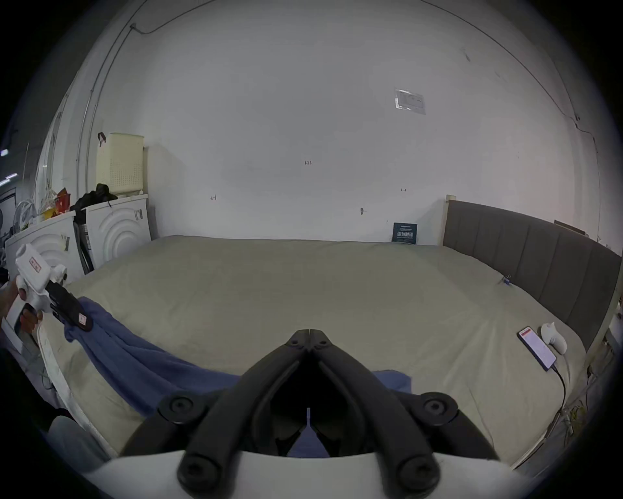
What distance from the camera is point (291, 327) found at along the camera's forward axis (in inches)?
14.83

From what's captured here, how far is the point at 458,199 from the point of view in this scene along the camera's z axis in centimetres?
100.7

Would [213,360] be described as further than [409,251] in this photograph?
No

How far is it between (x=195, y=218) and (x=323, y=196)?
0.913 meters

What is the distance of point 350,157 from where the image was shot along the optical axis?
994mm

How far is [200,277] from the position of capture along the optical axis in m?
0.567

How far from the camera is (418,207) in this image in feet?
3.460

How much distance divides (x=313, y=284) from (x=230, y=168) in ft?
3.111

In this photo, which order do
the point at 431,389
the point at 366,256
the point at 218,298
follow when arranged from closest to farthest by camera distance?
the point at 431,389 < the point at 218,298 < the point at 366,256

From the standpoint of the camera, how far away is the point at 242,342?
0.325 metres

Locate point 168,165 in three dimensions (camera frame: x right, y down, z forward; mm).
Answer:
(-1084, -643, 1029)

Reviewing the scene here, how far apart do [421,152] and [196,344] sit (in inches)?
55.55

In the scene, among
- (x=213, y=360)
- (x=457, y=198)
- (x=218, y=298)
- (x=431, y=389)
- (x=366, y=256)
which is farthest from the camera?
(x=457, y=198)

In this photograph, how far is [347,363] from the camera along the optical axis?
0.071m

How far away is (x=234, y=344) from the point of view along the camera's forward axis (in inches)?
12.37

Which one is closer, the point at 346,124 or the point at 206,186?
the point at 346,124

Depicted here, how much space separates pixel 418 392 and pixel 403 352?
0.312 feet

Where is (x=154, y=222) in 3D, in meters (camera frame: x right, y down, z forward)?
(-1.319, -0.231, 1.168)

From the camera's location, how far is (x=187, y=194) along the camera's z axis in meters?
1.093

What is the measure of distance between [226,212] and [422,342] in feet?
4.013

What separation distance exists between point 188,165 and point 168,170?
0.678 feet

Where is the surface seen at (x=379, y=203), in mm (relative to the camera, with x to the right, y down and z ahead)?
(417, -284, 1068)

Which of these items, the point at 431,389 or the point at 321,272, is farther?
the point at 321,272
